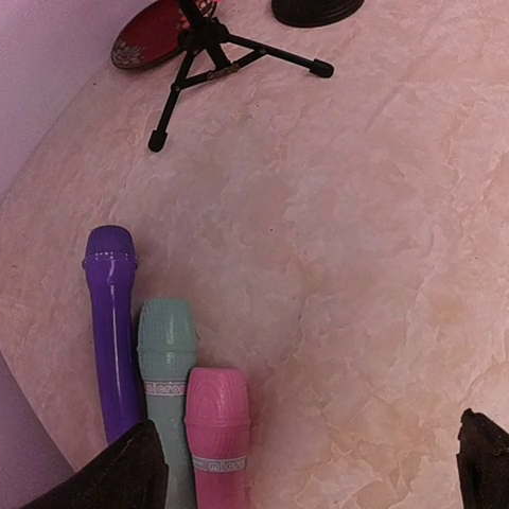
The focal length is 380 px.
### Compute the depth of the pink microphone near column 216, row 408 in camera coordinates.
[A] 0.465 m
[B] 0.221 m
[C] 0.105 m
[B]

### Work out how far the tripod near column 205, row 36 is from the camera's viewpoint.
[A] 0.289 m
[B] 0.170 m
[A]

### Does the pink microphone near column 216, row 408 appear on the left or right relative to the tool tip?
[A] right
[B] left
[B]

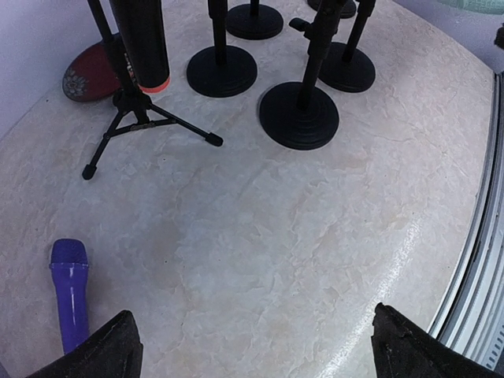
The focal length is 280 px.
### Compute the depth of the round-based stand near column 309, row 129 in camera coordinates.
[A] 0.035 m
[B] 0.076 m
[C] 0.164 m
[D] 0.356 m
[D]

### Work out how far the tripod near column 130, row 98 is from the camera's viewpoint.
[A] 0.293 m
[B] 0.704 m
[C] 0.454 m
[A]

### Does the tripod near column 130, row 98 appear on the left or right relative to the tool tip?
[A] left
[B] right
[A]

